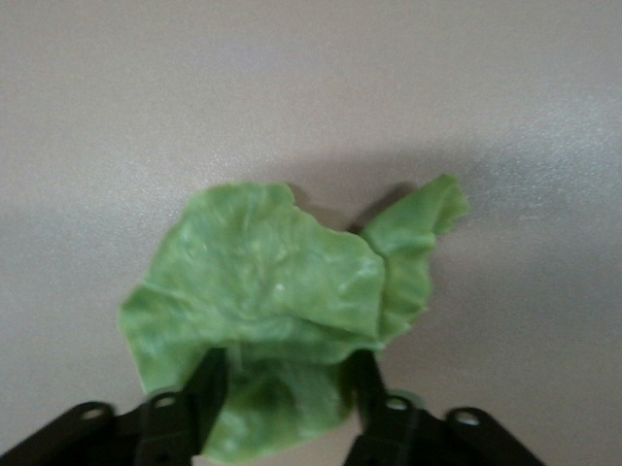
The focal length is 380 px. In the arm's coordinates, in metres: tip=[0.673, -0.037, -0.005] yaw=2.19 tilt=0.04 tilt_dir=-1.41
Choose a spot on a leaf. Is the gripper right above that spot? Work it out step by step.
Leaf: pixel (272, 290)
Where the gripper would land: (290, 379)
Offset right in the image: about -0.002 m
Offset up in the image: about 0.045 m
Image right, in the arm's axes = (cos(yaw), sin(yaw)) = (cos(2.19), sin(2.19)) = (-0.580, 0.814)
Image up, in the arm's axes = (-sin(yaw), cos(yaw)) = (-0.814, -0.580)
Move = offset right * image right + offset up * image up = -0.002 * (-0.580, 0.814) + 0.045 * (-0.814, -0.580) = (-0.035, -0.028) m
New position = tip + move = (0.673, -0.037) + (-0.035, -0.028) = (0.638, -0.065) m
Distance to move = sqrt((-0.035)^2 + (-0.028)^2) = 0.045 m
Lined up (within 0.02 m)? 0.045 >= 0.02, so no
